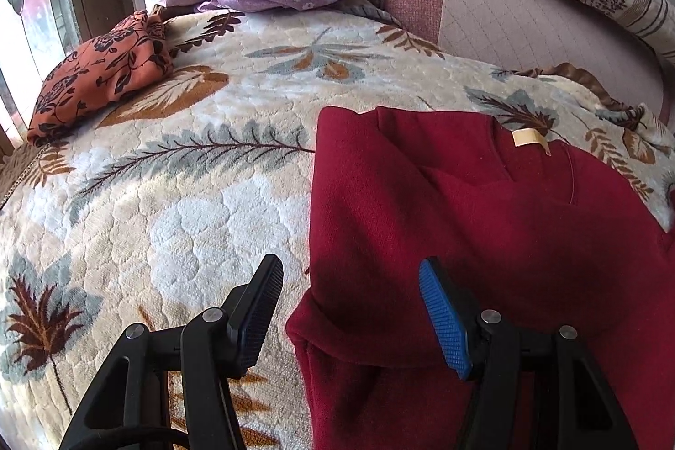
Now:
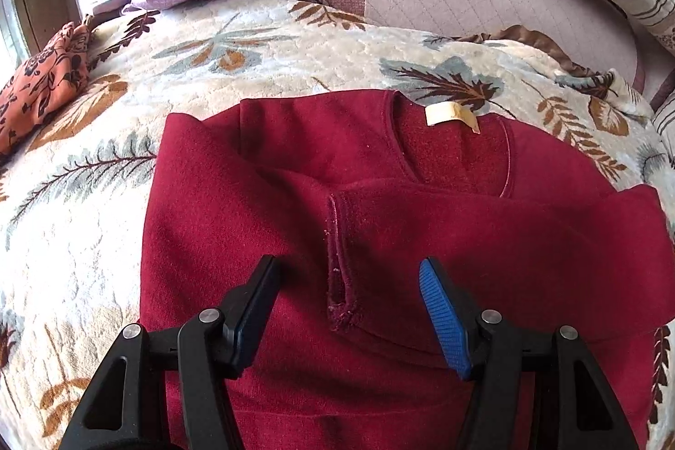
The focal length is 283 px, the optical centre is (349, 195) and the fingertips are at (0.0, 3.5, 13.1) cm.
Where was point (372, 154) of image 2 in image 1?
[485, 164]
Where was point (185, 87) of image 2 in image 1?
[299, 87]
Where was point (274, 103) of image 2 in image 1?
[404, 114]
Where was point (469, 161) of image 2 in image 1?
[546, 177]
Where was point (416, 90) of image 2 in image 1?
[498, 117]
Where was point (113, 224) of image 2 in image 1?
[242, 205]
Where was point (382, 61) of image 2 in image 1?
[466, 88]
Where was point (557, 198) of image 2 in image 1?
[606, 209]
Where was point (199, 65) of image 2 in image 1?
[303, 70]
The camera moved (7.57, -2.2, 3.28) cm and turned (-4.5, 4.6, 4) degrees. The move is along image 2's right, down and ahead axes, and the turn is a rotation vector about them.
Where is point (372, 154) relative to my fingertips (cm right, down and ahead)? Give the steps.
In image 1: (485, 164)
Lens distortion: too large to triangulate
Depth ≈ 18.3 cm
Right of the camera = (x − centre x) × depth ÷ focal length = (372 − 349) × 18.3 ÷ 283 = 1.5 cm
Down from the camera = (y − centre y) × depth ÷ focal length = (154 − 195) × 18.3 ÷ 283 = -2.7 cm
Offset = (right, down, depth) − fingertips = (1.5, -2.7, 18.3) − (0.0, 3.5, 13.1) = (1.5, -6.2, 5.2) cm
Between the fingers? no
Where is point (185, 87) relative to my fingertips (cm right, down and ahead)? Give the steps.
In image 1: (299, 87)
Lens distortion: too large to triangulate
Depth ≈ 22.0 cm
Right of the camera ≈ -15.6 cm
Down from the camera ≈ -10.2 cm
Offset = (right, down, depth) − fingertips = (-15.6, -10.2, 22.0) − (0.0, 3.5, 13.1) = (-15.6, -13.7, 8.9) cm
Between the fingers? no
